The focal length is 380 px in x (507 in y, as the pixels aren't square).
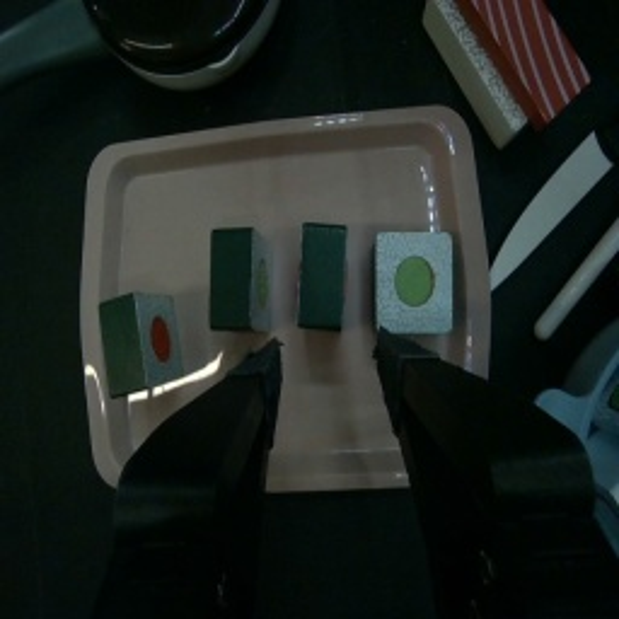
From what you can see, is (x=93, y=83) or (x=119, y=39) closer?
(x=119, y=39)

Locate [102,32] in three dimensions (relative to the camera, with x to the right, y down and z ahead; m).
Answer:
(-0.103, -0.104, 0.187)

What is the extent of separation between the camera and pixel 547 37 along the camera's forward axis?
6.64 inches

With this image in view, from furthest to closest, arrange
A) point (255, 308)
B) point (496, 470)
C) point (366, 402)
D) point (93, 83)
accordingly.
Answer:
1. point (93, 83)
2. point (366, 402)
3. point (255, 308)
4. point (496, 470)

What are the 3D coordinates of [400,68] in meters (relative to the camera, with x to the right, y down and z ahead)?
(0.049, -0.098, 0.204)

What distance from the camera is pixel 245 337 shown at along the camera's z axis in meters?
0.205

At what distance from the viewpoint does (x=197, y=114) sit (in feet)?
0.708

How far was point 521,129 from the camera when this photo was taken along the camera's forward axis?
0.580ft

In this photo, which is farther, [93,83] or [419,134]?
[93,83]

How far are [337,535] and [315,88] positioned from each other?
180 millimetres

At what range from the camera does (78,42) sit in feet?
0.650

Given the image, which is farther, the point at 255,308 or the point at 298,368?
the point at 298,368

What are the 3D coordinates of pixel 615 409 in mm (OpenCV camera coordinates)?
(141, 34, 172)

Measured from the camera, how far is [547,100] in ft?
0.548

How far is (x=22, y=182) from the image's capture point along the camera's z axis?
227mm

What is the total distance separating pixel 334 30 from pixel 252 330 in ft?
0.440

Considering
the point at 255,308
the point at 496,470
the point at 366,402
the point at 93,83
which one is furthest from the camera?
the point at 93,83

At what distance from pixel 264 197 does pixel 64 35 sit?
4.84 inches

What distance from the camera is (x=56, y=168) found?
0.224m

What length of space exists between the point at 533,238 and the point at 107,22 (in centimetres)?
22.6

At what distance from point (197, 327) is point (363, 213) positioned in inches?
3.99

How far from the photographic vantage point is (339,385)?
197mm
